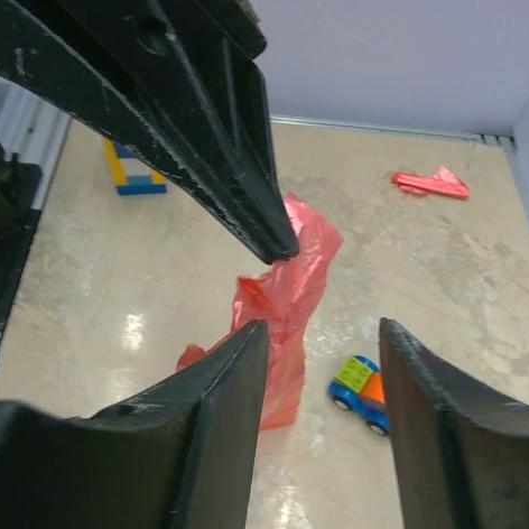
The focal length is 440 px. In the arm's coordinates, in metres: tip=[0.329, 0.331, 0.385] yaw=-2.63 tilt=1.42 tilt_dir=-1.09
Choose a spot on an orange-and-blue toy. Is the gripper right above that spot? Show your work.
Orange-and-blue toy: pixel (355, 389)
Going straight down, the gripper lands at: (262, 471)
Error right in the image ≈ 0.094 m
Error up in the image ≈ 0.080 m
Image right, in the arm's axes = (cos(yaw), sin(yaw)) = (cos(-2.63), sin(-2.63)) = (-0.872, -0.490)
Image up, in the arm's axes = (-sin(yaw), cos(yaw)) = (0.490, -0.872)
Move = error right × image right + error up × image up = 0.094 × (-0.872, -0.490) + 0.080 × (0.490, -0.872) = (-0.043, -0.116) m
Goal = tip + move = (0.329, 0.331) + (-0.043, -0.116) = (0.286, 0.215) m
Distance to move = √((-0.043)² + (-0.116)²) = 0.124 m
Lined up (within 0.02 m)? 0.124 ≥ 0.02, so no
